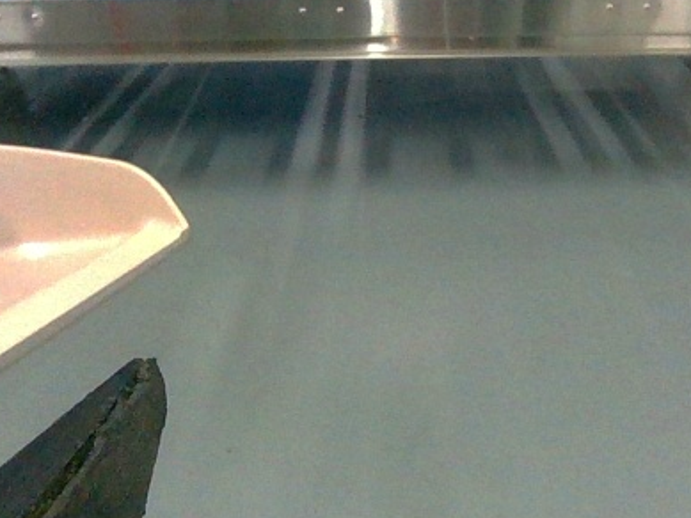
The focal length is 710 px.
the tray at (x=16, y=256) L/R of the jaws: left
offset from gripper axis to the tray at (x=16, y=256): left 0.163 m, down 0.088 m
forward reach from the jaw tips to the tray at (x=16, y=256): 0.167 m
